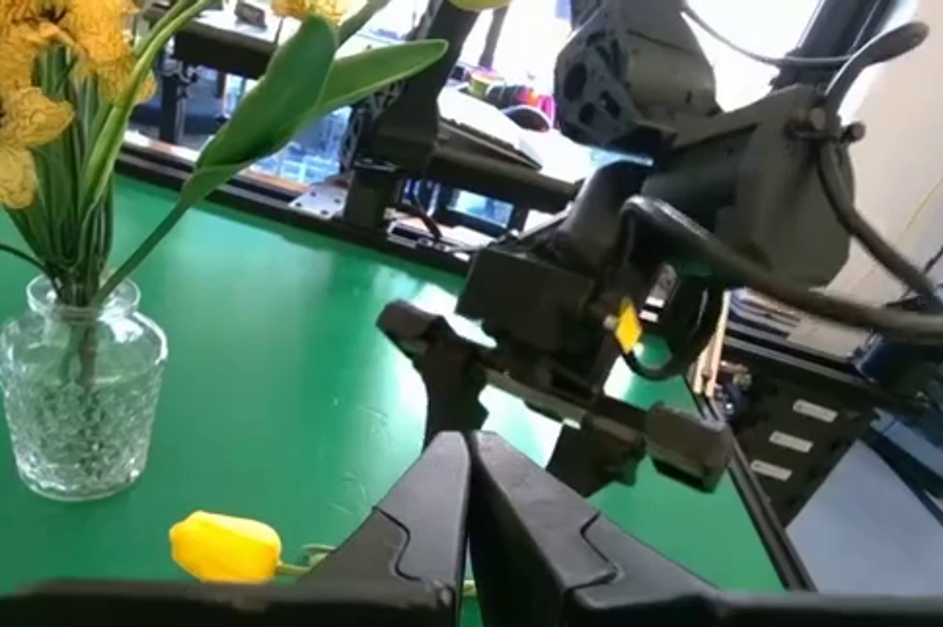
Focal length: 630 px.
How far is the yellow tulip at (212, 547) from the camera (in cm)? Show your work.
Actual size ≈ 4.6 cm
Opposite edges: (170, 540), (278, 559)
Size in pixels = sqrt((278 - 170)^2 + (559 - 540)^2) = 110 px
Distance from the camera = focal length * actual size / size in pixels = 630 * 4.6 / 110 = 26.3 cm
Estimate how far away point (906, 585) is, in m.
2.032
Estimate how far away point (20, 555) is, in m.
0.278
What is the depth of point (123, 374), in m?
0.279
